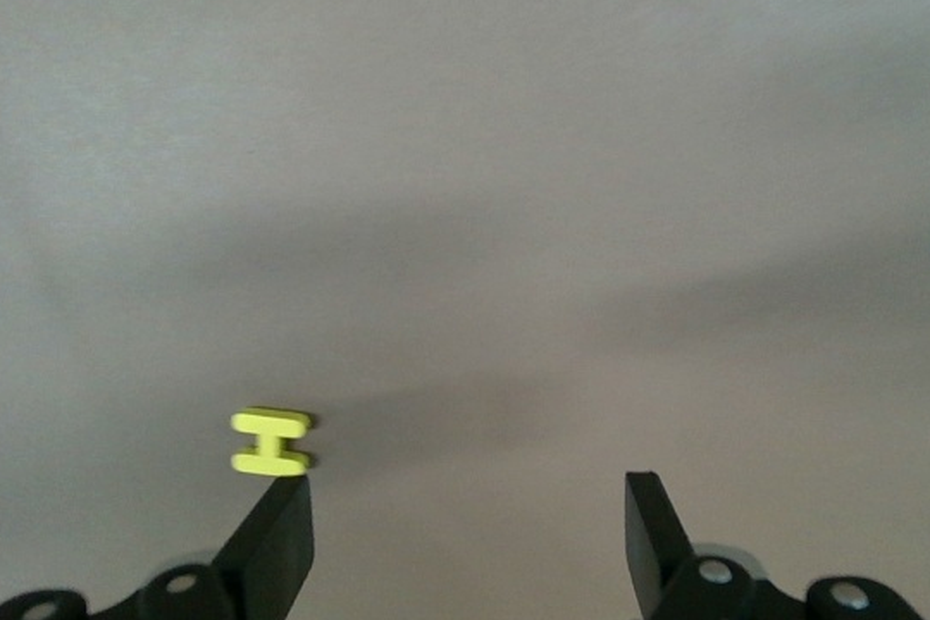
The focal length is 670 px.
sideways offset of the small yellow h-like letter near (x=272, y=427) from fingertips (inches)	4 to the left
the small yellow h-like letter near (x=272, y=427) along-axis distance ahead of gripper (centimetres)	13
